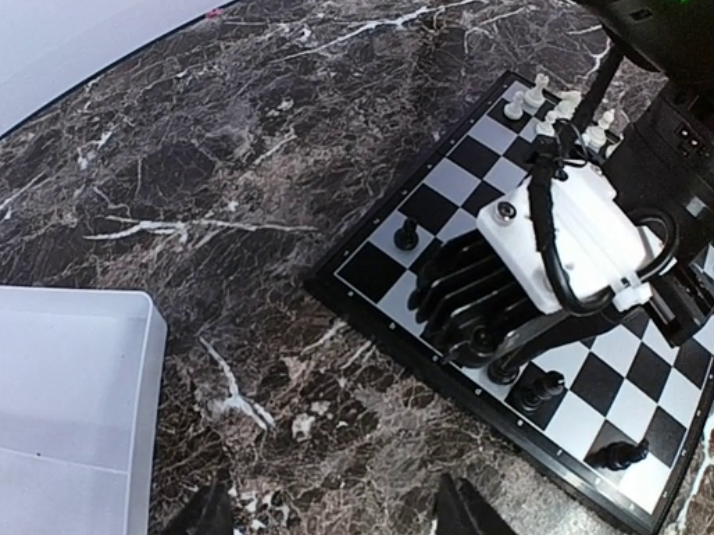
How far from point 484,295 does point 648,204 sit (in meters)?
0.083

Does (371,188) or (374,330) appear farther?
(371,188)

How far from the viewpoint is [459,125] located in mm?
359

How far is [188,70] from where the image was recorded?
396 millimetres

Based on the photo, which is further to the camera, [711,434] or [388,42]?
[388,42]

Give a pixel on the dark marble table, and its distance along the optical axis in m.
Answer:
[238,181], 0.339 m

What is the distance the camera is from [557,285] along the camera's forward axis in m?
0.121

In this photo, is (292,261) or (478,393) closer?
(478,393)

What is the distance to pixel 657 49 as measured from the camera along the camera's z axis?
11.0 cm

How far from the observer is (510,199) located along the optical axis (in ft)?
0.456

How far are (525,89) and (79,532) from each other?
475 mm

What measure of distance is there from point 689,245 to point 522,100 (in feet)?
0.871

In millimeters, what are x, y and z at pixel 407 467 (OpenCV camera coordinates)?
(30, 114, 256)

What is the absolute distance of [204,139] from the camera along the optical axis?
356 mm

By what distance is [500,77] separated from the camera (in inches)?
15.72

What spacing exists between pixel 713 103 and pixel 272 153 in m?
0.296

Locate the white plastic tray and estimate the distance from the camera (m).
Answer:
[15,391], 0.249 m

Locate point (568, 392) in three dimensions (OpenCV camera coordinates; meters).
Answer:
(0.129, 0.076, 0.264)

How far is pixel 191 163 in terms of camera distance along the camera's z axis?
34.5 cm
